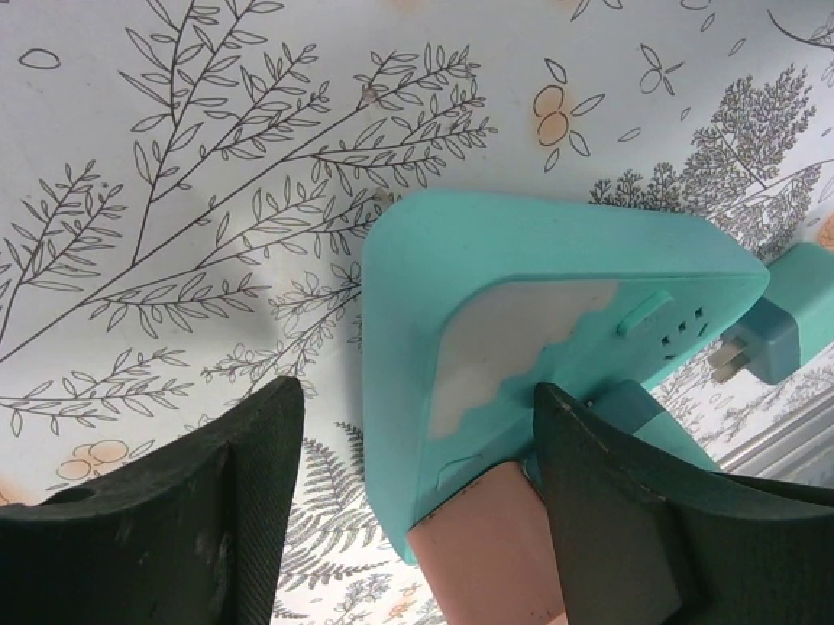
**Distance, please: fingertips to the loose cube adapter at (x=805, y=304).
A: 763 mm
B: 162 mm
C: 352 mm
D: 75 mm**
B

